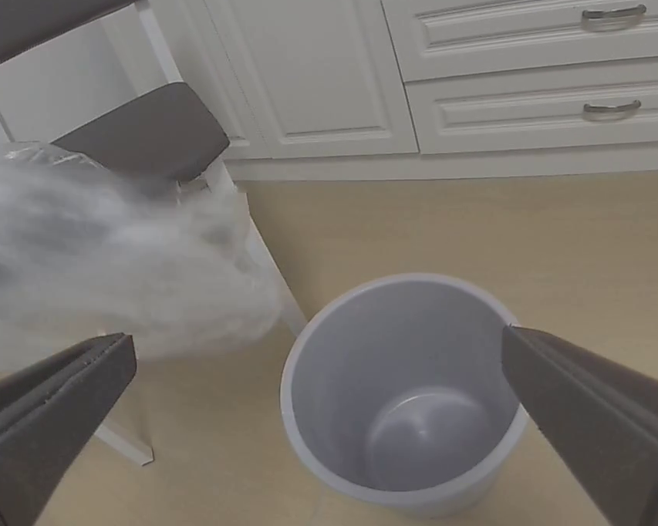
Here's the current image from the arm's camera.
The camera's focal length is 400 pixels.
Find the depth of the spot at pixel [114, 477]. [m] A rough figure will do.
0.62 m
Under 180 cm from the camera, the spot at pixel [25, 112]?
yes
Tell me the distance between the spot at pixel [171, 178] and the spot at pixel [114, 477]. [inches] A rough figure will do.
22 in
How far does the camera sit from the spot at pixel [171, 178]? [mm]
359 mm
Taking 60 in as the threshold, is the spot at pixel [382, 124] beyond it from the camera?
no
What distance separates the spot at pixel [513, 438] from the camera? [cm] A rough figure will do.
30 cm
